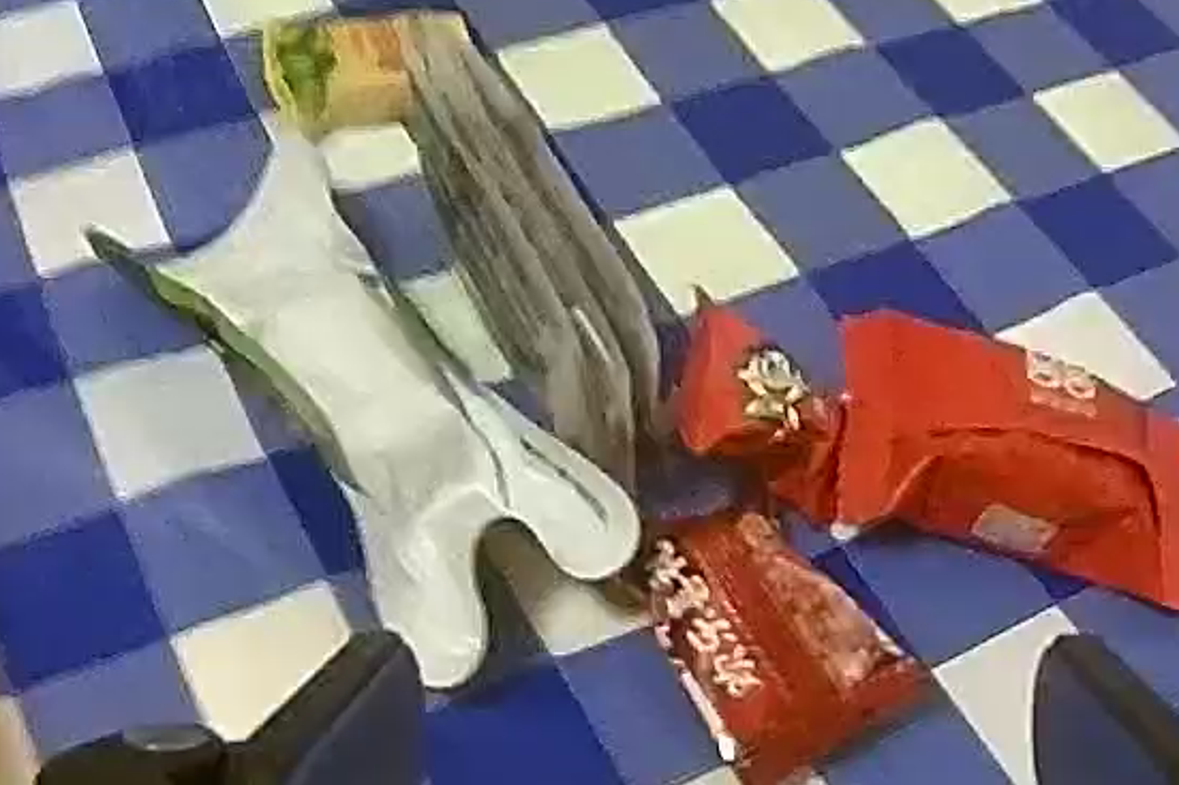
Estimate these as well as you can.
If you nudge a selection box from the grey sachet located at (544, 253) to the yellow-green packet located at (360, 63) on this image using arrow keys, do you press left or right? Return JSON.
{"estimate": "left"}
If the camera pans left, does the large red packet located at (1002, 456) leave the frame later or earlier than whatever is at the centre right now? Return JSON.
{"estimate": "earlier"}
If this camera image were flipped horizontally once, which side of the large red packet located at (1002, 456) would the white-green wrapper be on: right or left? Return JSON.
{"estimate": "right"}
Reading the image line by line, starting at the top like a page of text, which of the yellow-green packet located at (360, 63) or the white-green wrapper comes earlier? Return JSON.
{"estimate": "the yellow-green packet"}
With x increasing rightward in the image, would sorting the list [the grey sachet located at (544, 253), the yellow-green packet located at (360, 63)] by descending x leave it unchanged? Return JSON.
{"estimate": "yes"}
